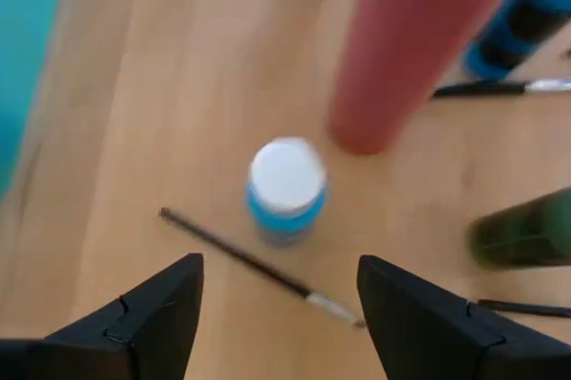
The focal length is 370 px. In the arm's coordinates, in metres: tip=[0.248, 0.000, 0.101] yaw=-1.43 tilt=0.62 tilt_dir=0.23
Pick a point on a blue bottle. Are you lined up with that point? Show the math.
Blue bottle: pixel (284, 187)
Where the gripper would land, going straight down: (276, 288)
Offset right in the picture ~ 0.002 m
Offset up in the picture ~ 0.031 m
Picture right, in the arm's axes = (cos(yaw), sin(yaw)) = (cos(-1.43), sin(-1.43)) = (0.140, -0.990)
Picture up, in the arm's axes = (-sin(yaw), cos(yaw)) = (0.990, 0.140)
Move = offset right * picture right + offset up * picture up = 0.002 * (0.140, -0.990) + 0.031 * (0.990, 0.140) = (0.031, 0.002) m
Goal = tip + move = (0.248, 0.000) + (0.031, 0.002) = (0.279, 0.002) m
Length of the move = sqrt(0.031**2 + 0.002**2) = 0.031 m
Lined up (within 0.02 m)? 0.031 >= 0.02, so no
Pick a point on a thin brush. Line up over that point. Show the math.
Thin brush: pixel (254, 265)
Where the gripper would land, going straight down: (276, 288)
Offset right in the picture ~ -0.013 m
Offset up in the picture ~ 0.014 m
Picture right, in the arm's axes = (cos(yaw), sin(yaw)) = (cos(-1.43), sin(-1.43)) = (0.140, -0.990)
Picture up, in the arm's axes = (-sin(yaw), cos(yaw)) = (0.990, 0.140)
Move = offset right * picture right + offset up * picture up = -0.013 * (0.140, -0.990) + 0.014 * (0.990, 0.140) = (0.012, 0.015) m
Goal = tip + move = (0.248, 0.000) + (0.012, 0.015) = (0.260, 0.015) m
Length of the move = sqrt(0.012**2 + 0.015**2) = 0.019 m
Lined up already (within 0.02 m)? 0.019 < 0.02, so yes
